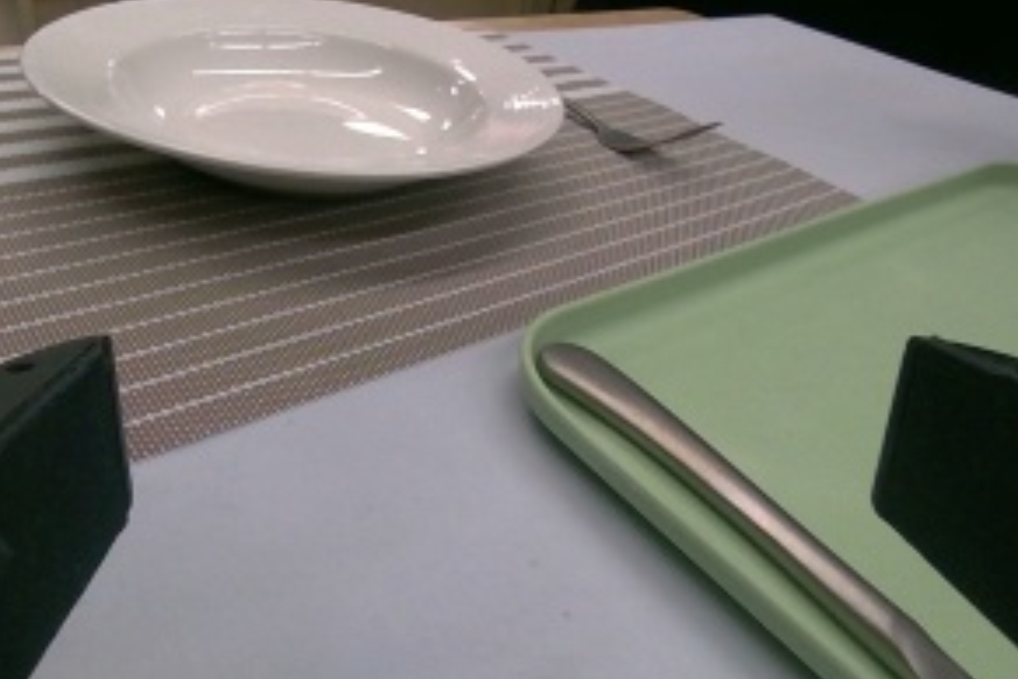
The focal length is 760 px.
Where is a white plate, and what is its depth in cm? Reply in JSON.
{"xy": [330, 96], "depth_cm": 35.9}
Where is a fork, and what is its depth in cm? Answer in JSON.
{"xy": [617, 138], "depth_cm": 38.4}
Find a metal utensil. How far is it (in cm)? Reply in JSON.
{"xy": [575, 372], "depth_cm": 20.9}
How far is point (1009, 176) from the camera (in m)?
0.394
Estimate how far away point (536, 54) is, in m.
0.496
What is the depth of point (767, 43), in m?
0.610
